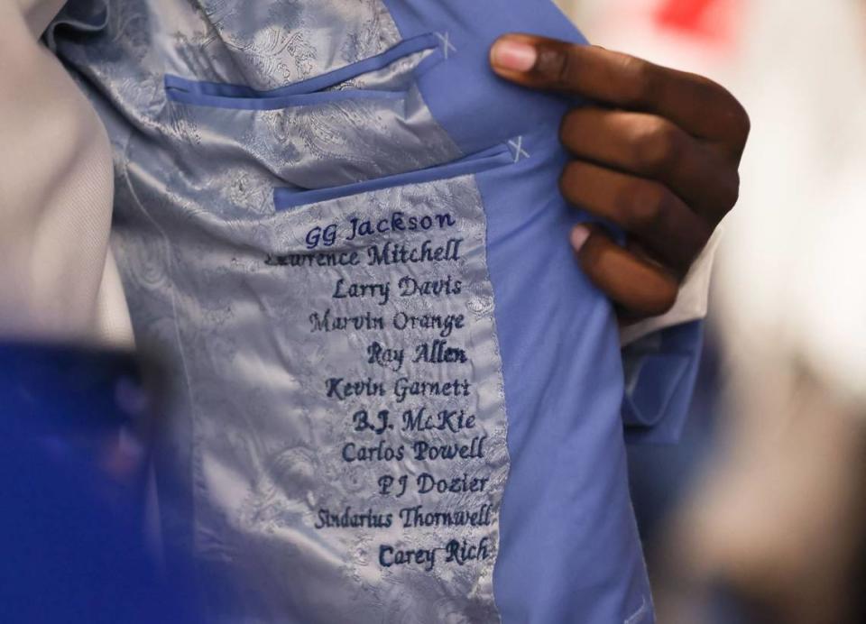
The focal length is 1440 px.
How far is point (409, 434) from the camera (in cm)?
66.1
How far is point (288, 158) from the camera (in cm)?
66.7
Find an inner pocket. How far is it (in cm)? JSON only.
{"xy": [313, 84], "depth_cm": 65.6}
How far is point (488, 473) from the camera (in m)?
0.65
